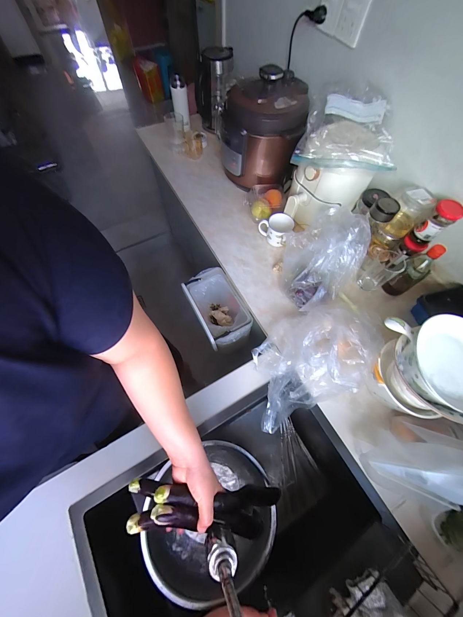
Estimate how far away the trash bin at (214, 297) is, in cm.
85.2
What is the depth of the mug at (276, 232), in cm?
78.1
